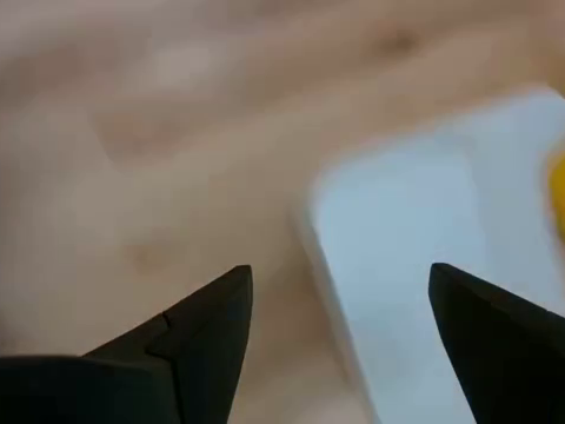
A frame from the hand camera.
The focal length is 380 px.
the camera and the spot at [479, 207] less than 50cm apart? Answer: Yes
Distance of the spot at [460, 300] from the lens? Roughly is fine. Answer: About 8cm
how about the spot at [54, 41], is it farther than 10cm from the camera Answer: Yes
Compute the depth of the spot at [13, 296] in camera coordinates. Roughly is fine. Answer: About 22cm
